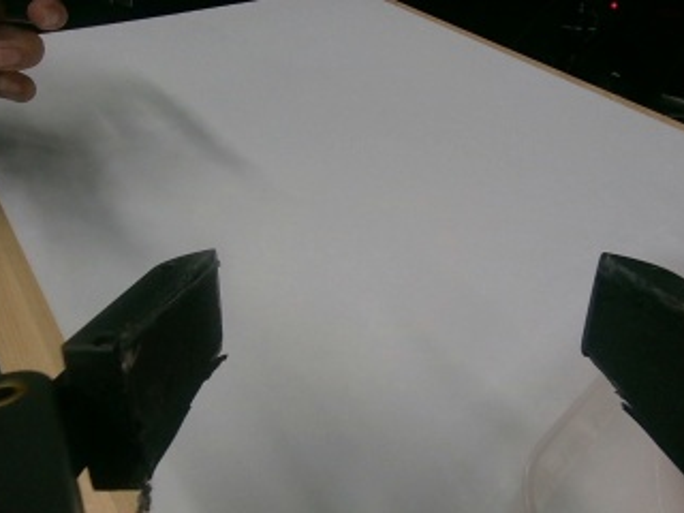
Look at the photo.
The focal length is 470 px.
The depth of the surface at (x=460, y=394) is 220 millimeters.
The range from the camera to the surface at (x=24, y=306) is 245 millimeters.
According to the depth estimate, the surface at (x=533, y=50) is 1528 millimeters from the camera.
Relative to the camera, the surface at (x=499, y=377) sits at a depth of 227 millimeters.
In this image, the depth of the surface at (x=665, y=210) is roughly 332 millimeters.
